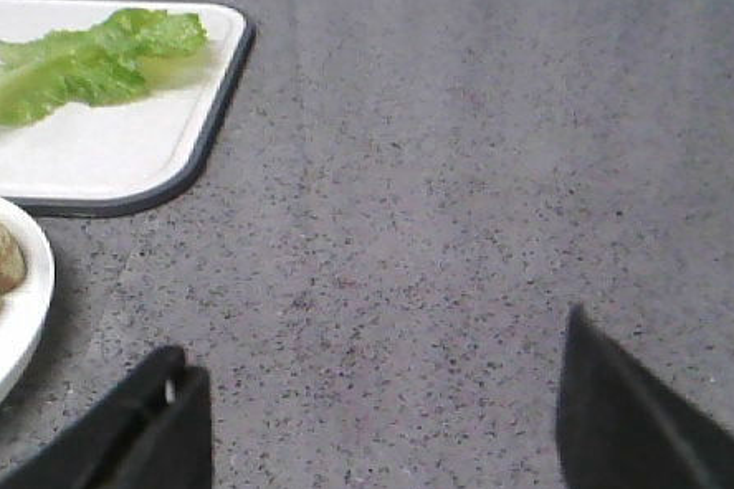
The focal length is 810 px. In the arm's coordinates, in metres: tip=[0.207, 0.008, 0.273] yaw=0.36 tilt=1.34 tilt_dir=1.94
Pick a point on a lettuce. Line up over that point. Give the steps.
Lettuce: at (139, 53)
Where the gripper would land: below the picture
Error right in the picture ≈ -0.146 m
Error up in the picture ≈ 0.376 m
Picture right, in the arm's axes = (cos(yaw), sin(yaw)) = (cos(0.36), sin(0.36)) = (0.936, 0.352)
Picture up, in the arm's axes = (-sin(yaw), cos(yaw)) = (-0.352, 0.936)
Move = error right × picture right + error up × picture up = -0.146 × (0.936, 0.352) + 0.376 × (-0.352, 0.936) = (-0.269, 0.301) m
New position = tip + move = (0.207, 0.008) + (-0.269, 0.301) = (-0.062, 0.309) m
Length of the move = √((-0.269)² + 0.301²) = 0.404 m
Lined up before moving (within 0.02 m)? 0.404 ≥ 0.02, so no
